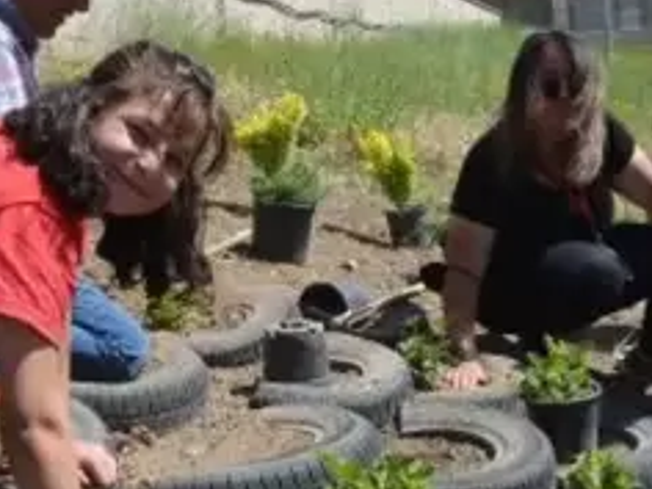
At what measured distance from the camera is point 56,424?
109 inches

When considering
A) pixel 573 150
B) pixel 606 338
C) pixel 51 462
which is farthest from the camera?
pixel 606 338

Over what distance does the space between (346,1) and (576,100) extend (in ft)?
60.4

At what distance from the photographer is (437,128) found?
469 inches

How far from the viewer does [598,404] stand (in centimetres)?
480

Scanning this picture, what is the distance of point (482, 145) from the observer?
5498 mm

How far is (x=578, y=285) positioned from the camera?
542 cm

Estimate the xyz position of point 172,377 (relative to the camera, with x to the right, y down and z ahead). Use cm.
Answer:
(-41, 36, 443)

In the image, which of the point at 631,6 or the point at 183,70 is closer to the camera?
the point at 183,70

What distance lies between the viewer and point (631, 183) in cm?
556

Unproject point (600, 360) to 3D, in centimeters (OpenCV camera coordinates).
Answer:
(98, 42, 596)

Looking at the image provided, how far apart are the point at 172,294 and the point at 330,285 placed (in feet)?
2.53

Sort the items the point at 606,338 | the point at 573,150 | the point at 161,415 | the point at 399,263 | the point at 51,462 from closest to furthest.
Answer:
1. the point at 51,462
2. the point at 161,415
3. the point at 573,150
4. the point at 606,338
5. the point at 399,263

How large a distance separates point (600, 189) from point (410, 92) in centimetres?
683

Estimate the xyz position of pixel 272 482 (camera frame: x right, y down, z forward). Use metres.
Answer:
(-0.13, 0.55, 3.85)

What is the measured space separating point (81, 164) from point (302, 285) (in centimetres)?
396

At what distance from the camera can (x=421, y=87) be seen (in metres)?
12.8

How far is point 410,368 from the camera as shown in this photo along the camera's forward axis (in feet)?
17.3

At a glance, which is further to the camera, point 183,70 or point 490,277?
point 490,277

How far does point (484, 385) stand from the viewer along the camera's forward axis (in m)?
5.27

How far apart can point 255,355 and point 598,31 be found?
122 ft

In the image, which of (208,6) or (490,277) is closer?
(490,277)

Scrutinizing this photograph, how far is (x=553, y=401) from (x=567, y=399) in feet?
0.13
